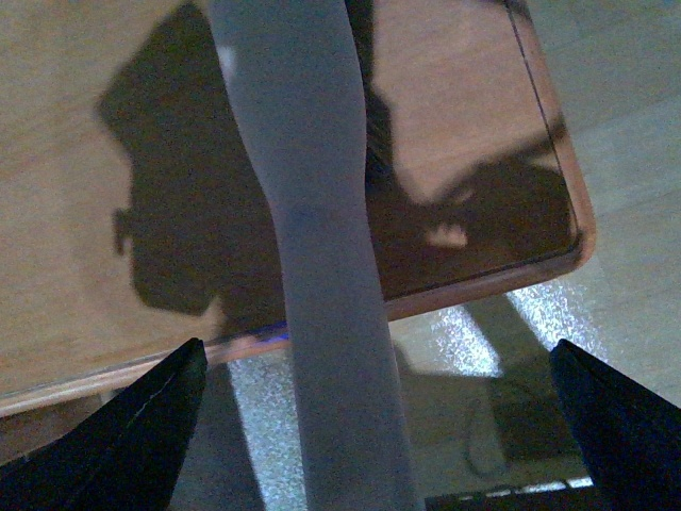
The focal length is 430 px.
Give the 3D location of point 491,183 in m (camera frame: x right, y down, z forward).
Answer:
(0.054, -0.028, 0.152)

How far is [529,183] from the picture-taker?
0.149 metres

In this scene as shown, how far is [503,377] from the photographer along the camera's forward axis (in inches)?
25.64

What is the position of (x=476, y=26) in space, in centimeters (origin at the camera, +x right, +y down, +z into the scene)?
(5.0, -8.6, 15.4)

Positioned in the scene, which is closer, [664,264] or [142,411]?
[142,411]

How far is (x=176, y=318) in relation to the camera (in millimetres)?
178

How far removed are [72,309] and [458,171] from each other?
0.177 m

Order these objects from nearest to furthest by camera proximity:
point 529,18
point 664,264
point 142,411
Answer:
point 142,411 < point 529,18 < point 664,264

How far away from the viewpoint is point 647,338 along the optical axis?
1.936 feet

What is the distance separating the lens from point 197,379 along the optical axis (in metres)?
0.092

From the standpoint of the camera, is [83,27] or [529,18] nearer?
[529,18]

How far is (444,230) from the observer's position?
156 mm

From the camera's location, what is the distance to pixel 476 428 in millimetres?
663

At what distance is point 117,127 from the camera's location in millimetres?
185

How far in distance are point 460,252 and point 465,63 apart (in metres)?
0.070

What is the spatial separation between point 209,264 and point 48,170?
9.3 centimetres

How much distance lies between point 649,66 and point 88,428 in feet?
2.470

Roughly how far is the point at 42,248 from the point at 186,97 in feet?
0.324

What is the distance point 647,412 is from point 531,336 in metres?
0.619

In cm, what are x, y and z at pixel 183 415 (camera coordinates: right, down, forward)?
(-3.2, 3.1, 8.5)

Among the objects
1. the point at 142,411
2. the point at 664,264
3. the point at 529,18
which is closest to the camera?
the point at 142,411

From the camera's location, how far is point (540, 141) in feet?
0.490
